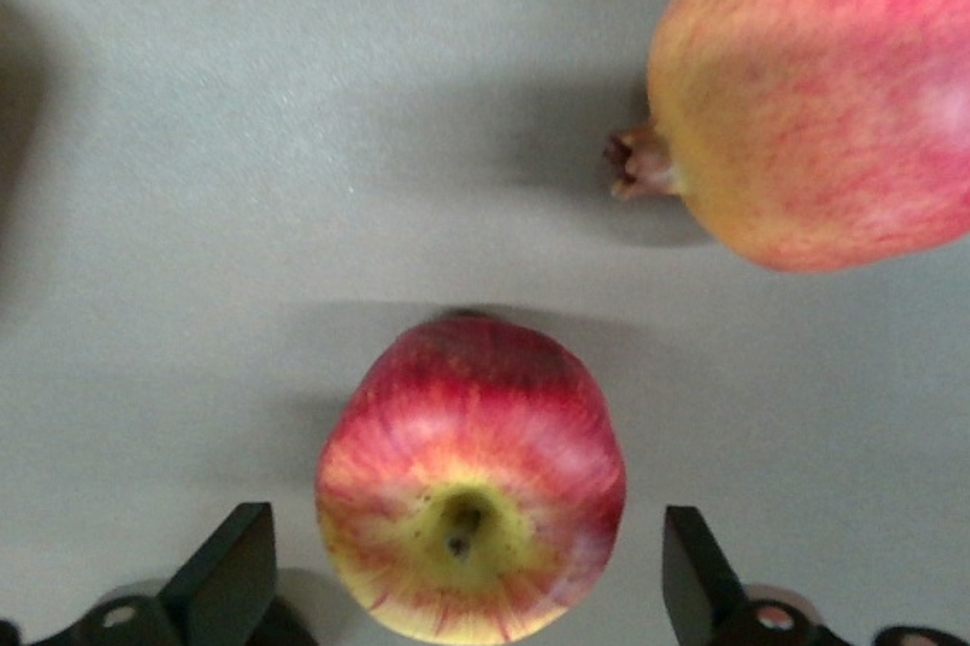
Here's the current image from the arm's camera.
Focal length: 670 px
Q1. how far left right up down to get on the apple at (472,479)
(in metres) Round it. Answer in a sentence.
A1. Pointing the fingers straight at the apple at (472,479) calls for a shift of 0.00 m right and 0.03 m up.

